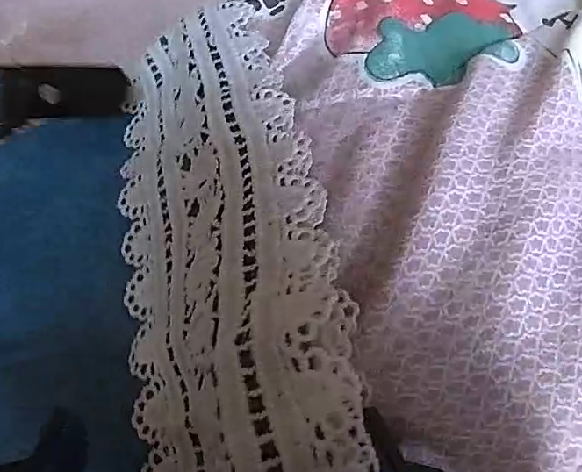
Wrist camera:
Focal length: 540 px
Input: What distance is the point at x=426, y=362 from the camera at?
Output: 11.9 cm
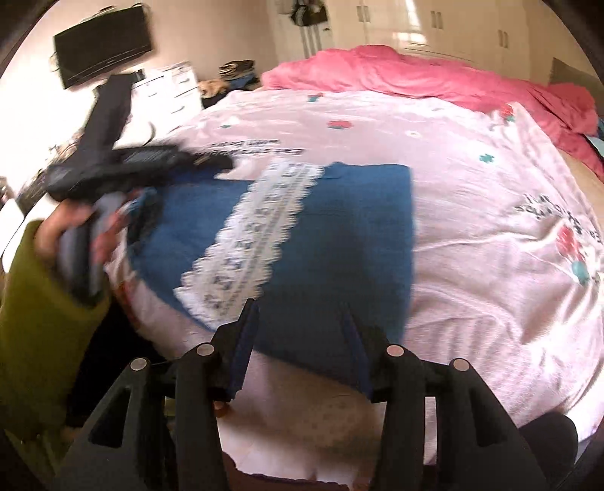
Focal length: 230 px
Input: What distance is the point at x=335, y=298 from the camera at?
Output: 16.4 cm
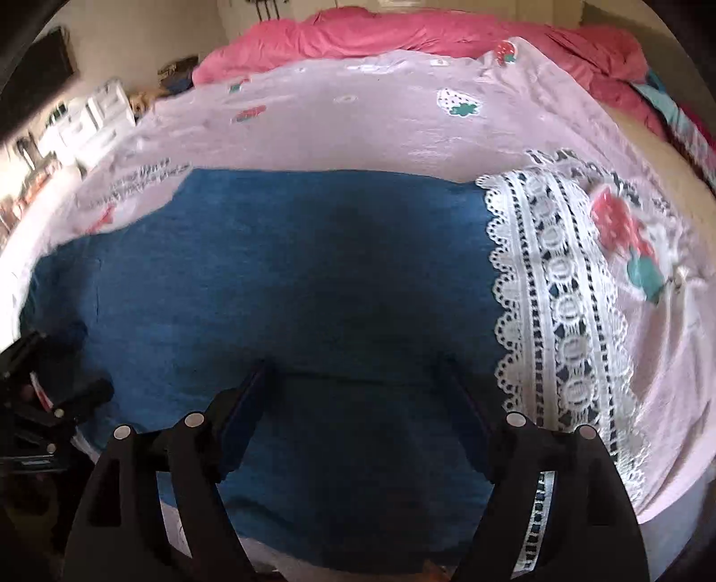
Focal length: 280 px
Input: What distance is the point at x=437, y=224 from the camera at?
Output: 13.9 cm
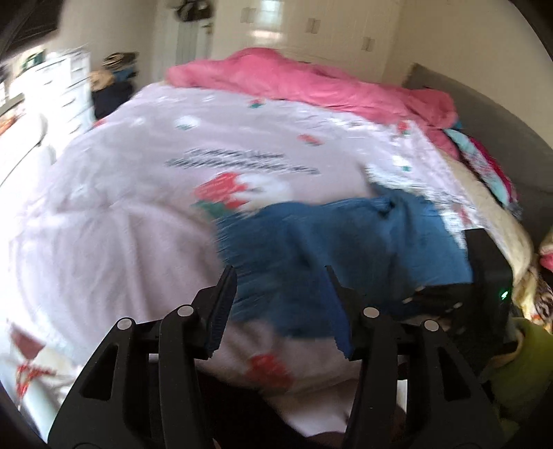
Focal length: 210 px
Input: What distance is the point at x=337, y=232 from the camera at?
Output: 26.7 cm
